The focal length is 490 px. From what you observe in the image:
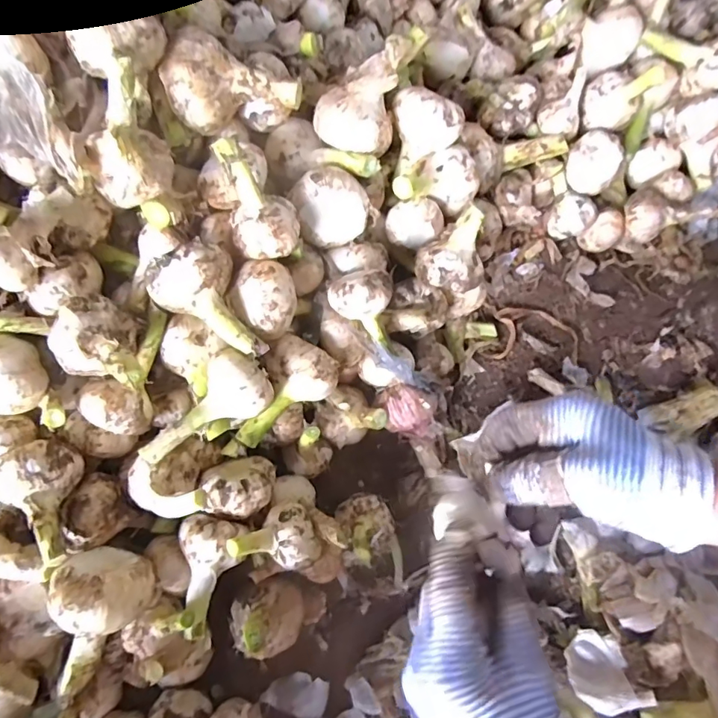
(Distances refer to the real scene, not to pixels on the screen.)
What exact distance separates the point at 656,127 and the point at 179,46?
0.474 m

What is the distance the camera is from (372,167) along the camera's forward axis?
0.392 meters

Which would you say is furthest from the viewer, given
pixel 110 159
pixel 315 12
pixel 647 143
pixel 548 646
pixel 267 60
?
pixel 647 143

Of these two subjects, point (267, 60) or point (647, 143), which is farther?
point (647, 143)

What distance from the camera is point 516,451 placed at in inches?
11.47

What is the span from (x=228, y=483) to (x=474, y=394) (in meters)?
0.249

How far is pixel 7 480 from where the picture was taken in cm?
33.2

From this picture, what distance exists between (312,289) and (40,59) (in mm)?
235

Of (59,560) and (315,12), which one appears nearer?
(59,560)

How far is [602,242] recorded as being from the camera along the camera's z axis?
48.9 cm

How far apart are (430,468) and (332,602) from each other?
0.144m

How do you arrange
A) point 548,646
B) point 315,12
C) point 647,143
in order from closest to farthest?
point 548,646
point 315,12
point 647,143

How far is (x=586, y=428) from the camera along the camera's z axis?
26.3 cm

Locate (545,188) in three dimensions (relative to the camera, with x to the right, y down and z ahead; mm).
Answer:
(189, -173, 492)

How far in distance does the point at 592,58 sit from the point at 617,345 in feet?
0.967

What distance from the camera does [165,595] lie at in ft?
1.222

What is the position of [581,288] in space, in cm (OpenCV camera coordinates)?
(23.0, -7.3, 50.4)

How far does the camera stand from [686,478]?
0.243 m

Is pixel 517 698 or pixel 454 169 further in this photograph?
pixel 454 169

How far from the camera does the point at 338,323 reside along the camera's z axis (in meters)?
0.393

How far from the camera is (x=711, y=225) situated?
52.1cm

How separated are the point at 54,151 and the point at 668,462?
0.413 m

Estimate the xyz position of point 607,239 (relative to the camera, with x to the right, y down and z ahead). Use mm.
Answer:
(248, -119, 486)
